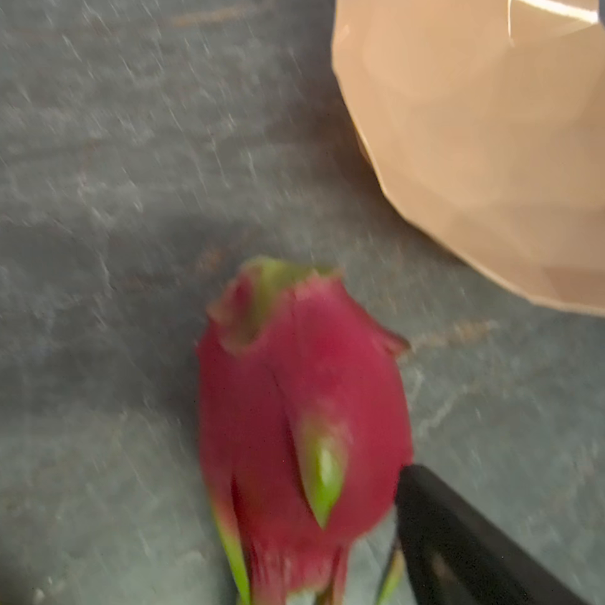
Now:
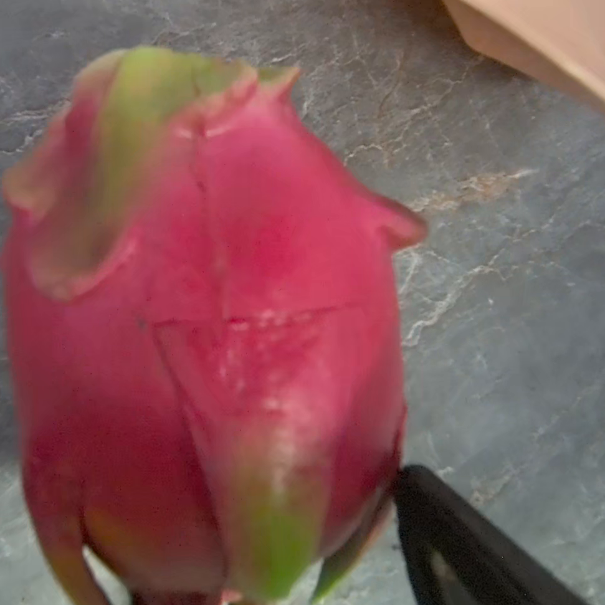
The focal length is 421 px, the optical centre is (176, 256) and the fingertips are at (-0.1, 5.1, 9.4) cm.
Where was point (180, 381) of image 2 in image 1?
[282, 390]
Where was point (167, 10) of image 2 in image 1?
[257, 214]
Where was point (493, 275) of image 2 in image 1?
[478, 394]
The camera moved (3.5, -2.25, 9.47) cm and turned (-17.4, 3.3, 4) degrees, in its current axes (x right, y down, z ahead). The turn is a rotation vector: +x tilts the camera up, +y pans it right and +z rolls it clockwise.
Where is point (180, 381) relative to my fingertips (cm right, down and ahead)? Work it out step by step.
Match in image 1: (282, 390)
Lens distortion: small, but non-square pixels can throw off triangulation
Estimated depth ≈ 6.0 cm
Right of the camera = (x − centre x) × depth / focal length = (180 − 176) × 6.0 / 421 = 0.1 cm
Down from the camera = (y − centre y) × depth / focal length = (381 − 256) × 6.0 / 421 = 1.8 cm
Offset = (right, down, depth) − fingertips = (0.1, 1.8, 6.0) − (-0.1, 5.1, 9.4) = (0.2, -3.3, -3.4) cm
Is that point where the fingertips would close? no
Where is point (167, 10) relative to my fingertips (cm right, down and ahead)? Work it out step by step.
Match in image 1: (257, 214)
Lens distortion: small
Corrected for the turn = (257, 214) rotated by (17.4, -3.3, -4) degrees = (230, 72)
Disparity in x = 230 − 167 = 63 px
Pixels from centre = 230 − 176 = 54 px
Depth = (focal length × move right − pixels from centre × move ahead) / disparity = (421 × 3.5 − 54 × 9.47) / 63 = (1473.5 − 511.38) / 63 = 962.12 / 63 = 15.3 cm
Right of the camera ≈ -0.3 cm
Down from the camera ≈ -8.4 cm
Offset = (right, down, depth) − fingertips = (-0.3, -8.4, 15.3) − (-0.1, 5.1, 9.4) = (-0.2, -13.5, 5.9) cm
Is that point where the fingertips would close? no
